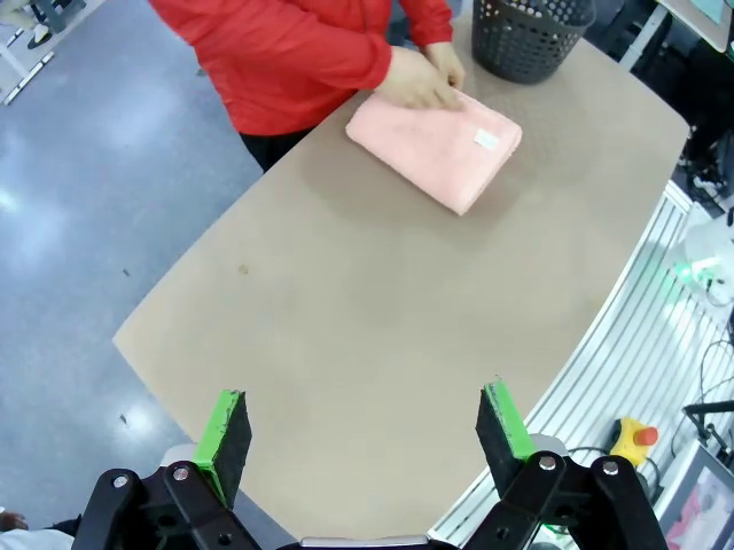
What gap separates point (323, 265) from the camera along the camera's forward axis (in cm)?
66.2

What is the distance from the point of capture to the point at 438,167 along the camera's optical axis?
25.30 inches

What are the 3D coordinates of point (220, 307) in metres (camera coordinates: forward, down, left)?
(0.646, 0.043, 0.235)

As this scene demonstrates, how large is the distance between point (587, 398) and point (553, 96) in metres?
0.623

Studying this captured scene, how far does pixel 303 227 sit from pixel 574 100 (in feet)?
2.051

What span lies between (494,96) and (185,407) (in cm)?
80.4

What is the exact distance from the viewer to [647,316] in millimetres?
770

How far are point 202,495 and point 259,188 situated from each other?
0.666 m

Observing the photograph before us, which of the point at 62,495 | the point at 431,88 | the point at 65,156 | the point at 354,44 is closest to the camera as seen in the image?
the point at 354,44

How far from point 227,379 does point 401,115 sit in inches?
20.43

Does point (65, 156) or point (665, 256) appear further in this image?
point (65, 156)

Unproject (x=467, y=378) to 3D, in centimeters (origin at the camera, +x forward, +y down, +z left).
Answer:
(61.3, 14.9, -15.5)

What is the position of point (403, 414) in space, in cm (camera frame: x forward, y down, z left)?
(60.2, 19.9, -5.6)

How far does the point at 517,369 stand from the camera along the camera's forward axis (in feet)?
2.018

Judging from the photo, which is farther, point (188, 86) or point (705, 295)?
point (188, 86)

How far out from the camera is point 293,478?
1.893 feet

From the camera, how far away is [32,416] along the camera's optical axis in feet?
4.657

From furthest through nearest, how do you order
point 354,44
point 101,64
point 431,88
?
1. point 101,64
2. point 431,88
3. point 354,44

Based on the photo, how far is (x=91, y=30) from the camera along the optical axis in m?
2.064

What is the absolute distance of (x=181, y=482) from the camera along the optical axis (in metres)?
0.090

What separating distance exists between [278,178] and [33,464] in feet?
6.128

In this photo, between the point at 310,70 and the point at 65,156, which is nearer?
the point at 310,70

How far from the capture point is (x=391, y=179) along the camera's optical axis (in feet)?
2.297
